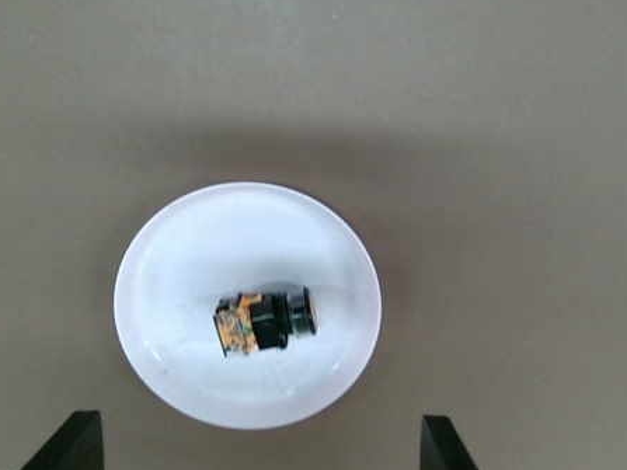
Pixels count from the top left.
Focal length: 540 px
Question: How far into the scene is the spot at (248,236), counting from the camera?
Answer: roughly 14.7 in

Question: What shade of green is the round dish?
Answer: It isn't green; it's white

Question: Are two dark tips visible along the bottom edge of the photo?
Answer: Yes, two dark tips

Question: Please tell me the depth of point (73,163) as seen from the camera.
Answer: roughly 14.1 in

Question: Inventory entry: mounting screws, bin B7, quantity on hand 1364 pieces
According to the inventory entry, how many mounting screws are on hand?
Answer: There are 1364 pieces on hand.

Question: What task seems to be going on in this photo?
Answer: Picking up a small object from a plate

